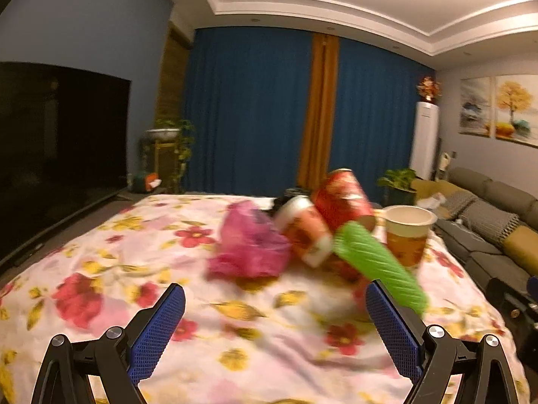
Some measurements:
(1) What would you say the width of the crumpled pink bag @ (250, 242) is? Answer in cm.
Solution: Roughly 9.1 cm.
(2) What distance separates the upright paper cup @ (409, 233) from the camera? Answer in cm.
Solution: I'd say 22.9 cm.
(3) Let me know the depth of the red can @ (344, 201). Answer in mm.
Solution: The depth is 273 mm.
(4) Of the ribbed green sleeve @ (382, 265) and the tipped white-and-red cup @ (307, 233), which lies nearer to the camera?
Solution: Closer: the ribbed green sleeve
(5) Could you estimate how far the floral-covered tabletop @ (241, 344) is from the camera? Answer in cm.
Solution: 17.8 cm.
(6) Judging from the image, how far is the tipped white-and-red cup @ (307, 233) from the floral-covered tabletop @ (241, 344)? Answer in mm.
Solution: approx 156 mm
